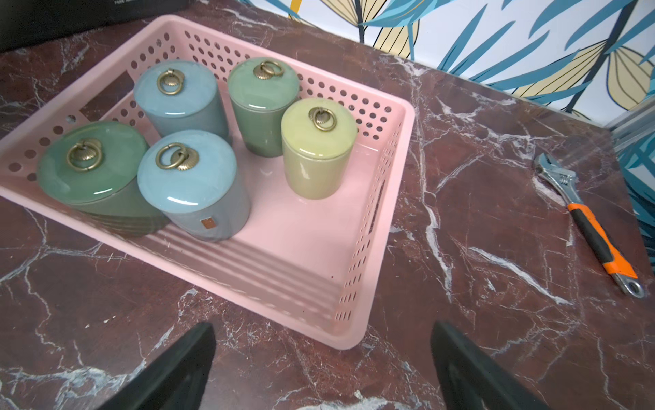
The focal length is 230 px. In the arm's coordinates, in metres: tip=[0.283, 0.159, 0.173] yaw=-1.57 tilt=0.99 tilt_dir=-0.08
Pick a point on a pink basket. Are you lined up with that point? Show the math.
Pink basket: pixel (296, 268)
Going straight down, the gripper lands at: (309, 337)
Gap right in the image ≈ -0.010 m
Gap up in the image ≈ 0.066 m
Image right, in the arm's axes = (cos(yaw), sin(yaw)) = (cos(-1.57), sin(-1.57)) = (0.001, -1.000)
Image up, in the arm's axes = (-sin(yaw), cos(yaw)) = (1.000, 0.001)
Move = gap right × image right + gap up × image up = -0.010 × (0.001, -1.000) + 0.066 × (1.000, 0.001) = (0.066, 0.010) m
Goal = tip + move = (0.283, 0.159) + (0.066, 0.010) = (0.349, 0.169) m
Distance to move = √(0.066² + 0.010²) = 0.067 m
Lined up (within 0.02 m)? 0.067 ≥ 0.02, so no
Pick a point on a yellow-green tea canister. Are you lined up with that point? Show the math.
Yellow-green tea canister: pixel (319, 127)
Going straight down, the gripper lands at: (309, 337)
Gap right in the image ≈ 0.002 m
Gap up in the image ≈ 0.166 m
Image right, in the arm's axes = (cos(yaw), sin(yaw)) = (cos(-1.57), sin(-1.57)) = (0.001, -1.000)
Image up, in the arm's axes = (-sin(yaw), cos(yaw)) = (1.000, 0.001)
Move = gap right × image right + gap up × image up = 0.002 × (0.001, -1.000) + 0.166 × (1.000, 0.001) = (0.166, -0.002) m
Goal = tip + move = (0.283, 0.159) + (0.166, -0.002) = (0.449, 0.157) m
Distance to move = √(0.166² + (-0.002)²) = 0.166 m
Lined up (within 0.02 m)? 0.166 ≥ 0.02, so no
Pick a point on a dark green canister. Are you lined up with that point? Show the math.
Dark green canister: pixel (87, 168)
Going straight down, the gripper lands at: (309, 337)
Gap right in the image ≈ -0.182 m
Gap up in the image ≈ 0.107 m
Image right, in the arm's axes = (cos(yaw), sin(yaw)) = (cos(-1.57), sin(-1.57)) = (0.001, -1.000)
Image up, in the arm's axes = (-sin(yaw), cos(yaw)) = (1.000, 0.001)
Move = gap right × image right + gap up × image up = -0.182 × (0.001, -1.000) + 0.107 × (1.000, 0.001) = (0.107, 0.182) m
Goal = tip + move = (0.283, 0.159) + (0.107, 0.182) = (0.390, 0.341) m
Distance to move = √(0.107² + 0.182²) = 0.211 m
Lined up (within 0.02 m)? 0.211 ≥ 0.02, so no
